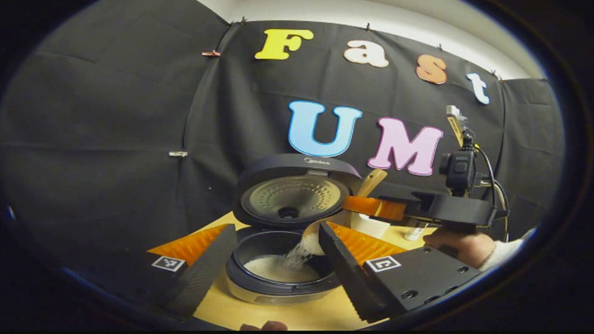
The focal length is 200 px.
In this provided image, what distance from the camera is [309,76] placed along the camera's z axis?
31.83 inches

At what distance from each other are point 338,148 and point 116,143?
1.014 m

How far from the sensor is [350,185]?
33.1cm

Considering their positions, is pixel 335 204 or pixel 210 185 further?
pixel 210 185

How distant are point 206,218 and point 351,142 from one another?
963 millimetres

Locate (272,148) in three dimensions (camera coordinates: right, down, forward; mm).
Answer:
(-118, -99, 905)

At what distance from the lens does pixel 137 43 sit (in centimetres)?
41.7

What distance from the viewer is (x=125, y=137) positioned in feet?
1.879

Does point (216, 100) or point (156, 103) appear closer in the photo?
point (156, 103)

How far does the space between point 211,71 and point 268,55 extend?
0.330 metres

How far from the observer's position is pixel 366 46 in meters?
0.733

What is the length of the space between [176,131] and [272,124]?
51.9 centimetres

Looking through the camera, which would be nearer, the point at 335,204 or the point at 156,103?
the point at 335,204

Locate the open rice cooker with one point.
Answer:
(279,270)

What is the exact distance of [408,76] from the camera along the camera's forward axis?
73.5 cm

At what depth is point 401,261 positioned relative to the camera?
0.073 meters

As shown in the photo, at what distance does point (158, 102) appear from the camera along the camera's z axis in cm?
67.2

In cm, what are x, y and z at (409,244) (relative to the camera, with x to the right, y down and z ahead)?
(48.5, 38.5, 65.2)
